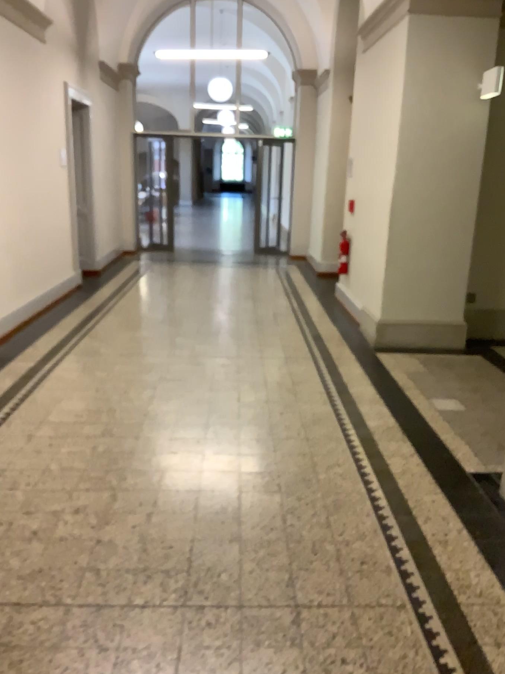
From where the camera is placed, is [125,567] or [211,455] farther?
[211,455]

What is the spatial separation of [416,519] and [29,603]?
166 cm

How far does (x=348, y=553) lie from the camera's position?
250 cm

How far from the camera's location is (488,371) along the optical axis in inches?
195

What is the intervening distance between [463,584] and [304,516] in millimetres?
743

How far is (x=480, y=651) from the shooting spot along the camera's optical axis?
200 centimetres

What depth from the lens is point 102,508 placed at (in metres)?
2.77

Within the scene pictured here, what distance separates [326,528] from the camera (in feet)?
8.79

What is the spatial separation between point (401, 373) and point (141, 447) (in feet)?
7.58

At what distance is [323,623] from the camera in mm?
2105

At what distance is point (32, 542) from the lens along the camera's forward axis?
2.52m

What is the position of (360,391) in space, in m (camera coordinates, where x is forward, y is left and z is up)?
(4.35, -0.78, -0.39)

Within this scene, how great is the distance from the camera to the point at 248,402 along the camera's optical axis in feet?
13.5

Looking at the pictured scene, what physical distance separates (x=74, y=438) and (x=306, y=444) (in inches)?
53.0

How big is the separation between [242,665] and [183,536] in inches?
29.1

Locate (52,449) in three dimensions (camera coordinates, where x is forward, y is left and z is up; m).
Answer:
(3.33, 1.11, -0.63)

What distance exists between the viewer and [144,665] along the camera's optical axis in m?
1.91

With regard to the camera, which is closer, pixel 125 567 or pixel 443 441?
pixel 125 567

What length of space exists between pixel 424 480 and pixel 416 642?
1.17 m

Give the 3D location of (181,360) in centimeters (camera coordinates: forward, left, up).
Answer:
(494, 59, -19)
